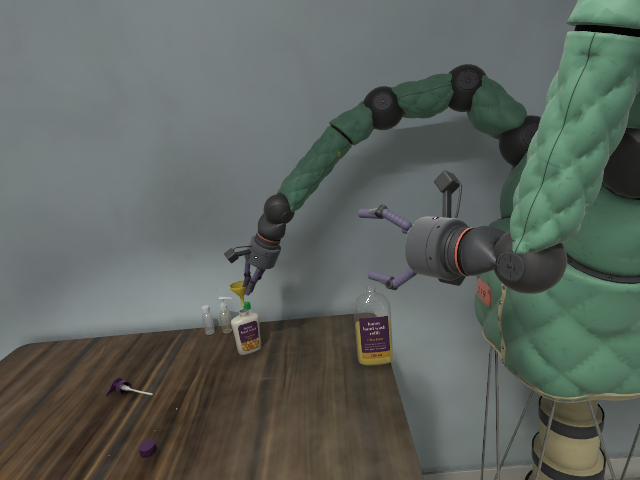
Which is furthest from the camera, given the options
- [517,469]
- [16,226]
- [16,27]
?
[517,469]

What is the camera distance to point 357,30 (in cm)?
115.2

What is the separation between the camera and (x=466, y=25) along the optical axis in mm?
1148

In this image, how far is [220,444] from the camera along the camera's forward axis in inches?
34.10

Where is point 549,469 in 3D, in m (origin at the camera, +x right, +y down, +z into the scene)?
(0.507, 0.507, 0.951)

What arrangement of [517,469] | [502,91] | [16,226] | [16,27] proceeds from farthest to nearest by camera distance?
[517,469] > [16,226] > [16,27] > [502,91]

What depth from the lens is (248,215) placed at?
1.293 metres

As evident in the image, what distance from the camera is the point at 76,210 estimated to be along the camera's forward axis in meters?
1.289

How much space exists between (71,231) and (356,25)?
102.4 cm

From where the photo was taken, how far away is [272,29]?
115.1cm

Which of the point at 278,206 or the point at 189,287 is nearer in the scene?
the point at 278,206

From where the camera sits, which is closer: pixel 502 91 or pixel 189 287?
pixel 502 91

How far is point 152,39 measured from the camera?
115.8cm

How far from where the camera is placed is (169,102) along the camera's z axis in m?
1.203

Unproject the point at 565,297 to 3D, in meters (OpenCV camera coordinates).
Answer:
(0.398, 0.093, 0.699)

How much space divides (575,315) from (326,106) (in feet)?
2.664

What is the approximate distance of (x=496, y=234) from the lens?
0.519 meters

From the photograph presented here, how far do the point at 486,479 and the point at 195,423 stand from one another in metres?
1.165

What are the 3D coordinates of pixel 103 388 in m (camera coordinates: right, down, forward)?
(-0.554, 0.380, 1.102)

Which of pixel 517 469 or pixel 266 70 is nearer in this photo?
pixel 266 70

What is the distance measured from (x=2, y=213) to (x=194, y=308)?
632 mm

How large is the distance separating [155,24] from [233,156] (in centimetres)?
39.5

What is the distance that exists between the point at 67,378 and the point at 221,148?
75.6 cm
